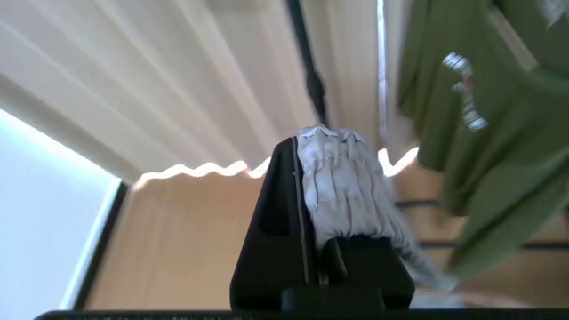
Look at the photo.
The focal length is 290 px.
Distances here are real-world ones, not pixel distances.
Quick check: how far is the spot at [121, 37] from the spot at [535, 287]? 1418 mm.
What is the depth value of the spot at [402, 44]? 708 mm.
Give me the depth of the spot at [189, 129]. 1077 mm.
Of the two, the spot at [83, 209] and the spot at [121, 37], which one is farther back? The spot at [83, 209].
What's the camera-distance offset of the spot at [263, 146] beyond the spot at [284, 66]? 374 mm.
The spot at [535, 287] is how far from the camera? 907 mm.
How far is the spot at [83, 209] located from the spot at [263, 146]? 1036 mm.
